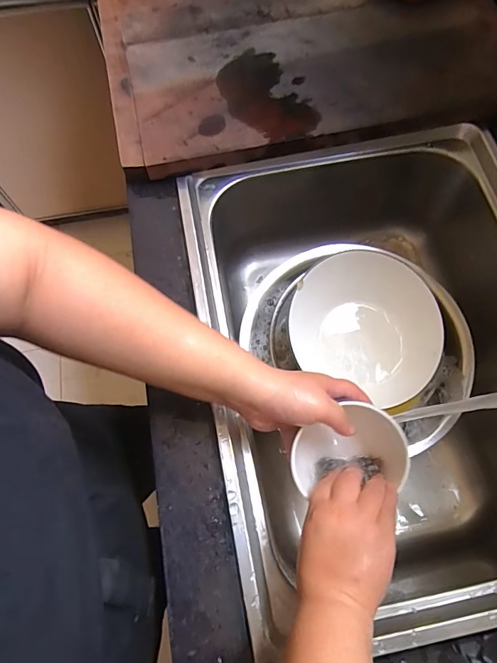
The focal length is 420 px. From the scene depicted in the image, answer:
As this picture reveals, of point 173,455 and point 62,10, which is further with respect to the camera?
point 62,10

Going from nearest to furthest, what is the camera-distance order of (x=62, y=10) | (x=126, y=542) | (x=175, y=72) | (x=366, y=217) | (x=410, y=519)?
(x=126, y=542)
(x=410, y=519)
(x=175, y=72)
(x=366, y=217)
(x=62, y=10)

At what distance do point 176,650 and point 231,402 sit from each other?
0.224 metres

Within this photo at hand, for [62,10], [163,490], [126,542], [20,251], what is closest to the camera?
[20,251]

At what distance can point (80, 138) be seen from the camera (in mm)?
1201

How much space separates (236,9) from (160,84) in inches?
7.27

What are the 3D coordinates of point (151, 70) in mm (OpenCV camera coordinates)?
(-135, -367, 602)

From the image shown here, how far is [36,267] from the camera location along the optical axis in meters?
0.303

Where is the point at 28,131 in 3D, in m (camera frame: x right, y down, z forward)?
(-0.606, -0.552, 1.190)

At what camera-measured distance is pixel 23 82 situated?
1.054m

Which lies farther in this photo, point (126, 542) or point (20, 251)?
point (126, 542)

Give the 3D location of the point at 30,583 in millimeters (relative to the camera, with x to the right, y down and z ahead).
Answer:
(-106, 123, 205)

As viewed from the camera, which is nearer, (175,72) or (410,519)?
(410,519)

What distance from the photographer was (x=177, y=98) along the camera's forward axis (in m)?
0.574

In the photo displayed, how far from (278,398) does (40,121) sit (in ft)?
3.874

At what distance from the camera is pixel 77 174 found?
4.265 ft

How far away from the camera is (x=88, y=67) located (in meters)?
1.002

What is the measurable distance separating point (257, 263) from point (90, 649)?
561 mm

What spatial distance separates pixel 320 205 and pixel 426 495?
17.64 inches

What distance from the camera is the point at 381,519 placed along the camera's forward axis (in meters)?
0.337

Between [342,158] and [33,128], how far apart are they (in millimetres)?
989

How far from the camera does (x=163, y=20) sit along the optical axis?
0.640 meters

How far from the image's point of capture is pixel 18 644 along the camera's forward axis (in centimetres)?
18.7
